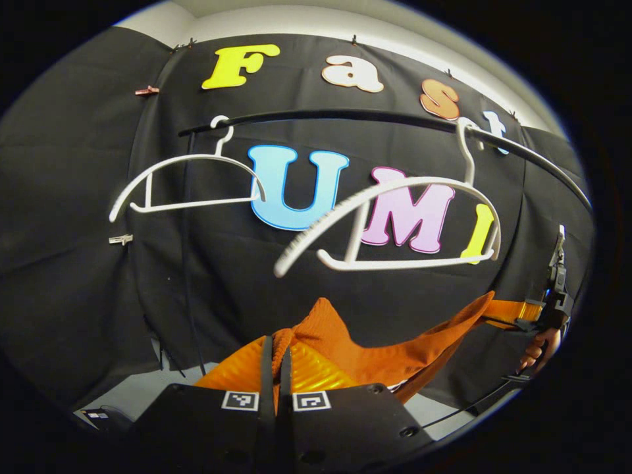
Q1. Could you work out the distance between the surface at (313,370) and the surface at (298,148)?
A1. 71.0 cm

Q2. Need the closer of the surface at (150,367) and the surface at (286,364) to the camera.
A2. the surface at (286,364)

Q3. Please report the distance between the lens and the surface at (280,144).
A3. 65.0 cm

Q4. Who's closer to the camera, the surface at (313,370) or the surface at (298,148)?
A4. the surface at (313,370)

